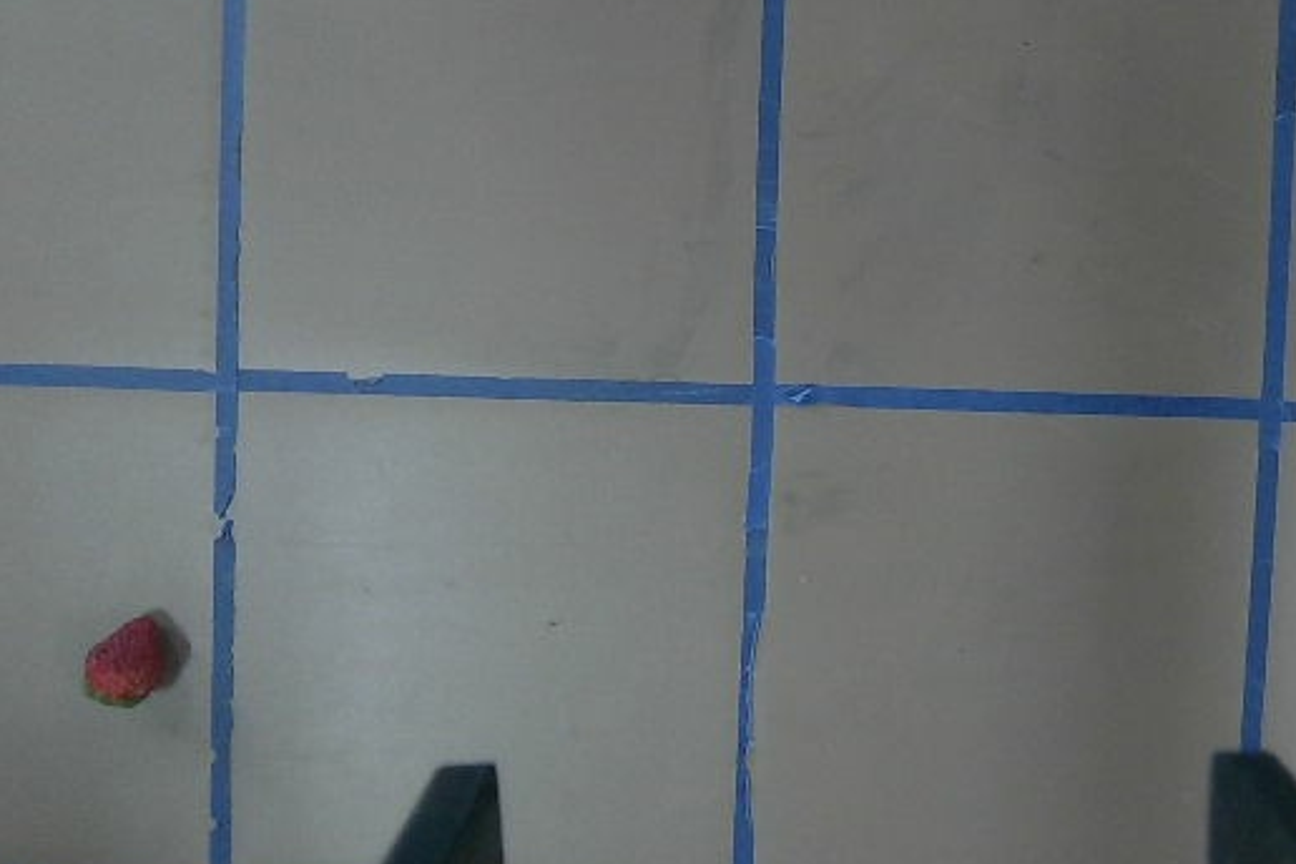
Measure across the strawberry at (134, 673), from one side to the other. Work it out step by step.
Physical span: about 3.1 cm
Edge pixels: (109, 638), (150, 695)
Apparent span = sqrt((150 - 109)^2 + (695 - 638)^2) = 70 px
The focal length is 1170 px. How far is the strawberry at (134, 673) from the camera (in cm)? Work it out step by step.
Distance = focal length * physical span / apparent span = 1170 * 3.1 / 70 = 51.8 cm
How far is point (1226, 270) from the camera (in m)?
0.53
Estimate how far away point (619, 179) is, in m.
0.53
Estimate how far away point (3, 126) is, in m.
0.52
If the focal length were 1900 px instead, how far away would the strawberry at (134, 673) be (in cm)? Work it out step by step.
Distance = focal length * physical span / apparent span = 1900 * 3.1 / 70 = 84.1 cm
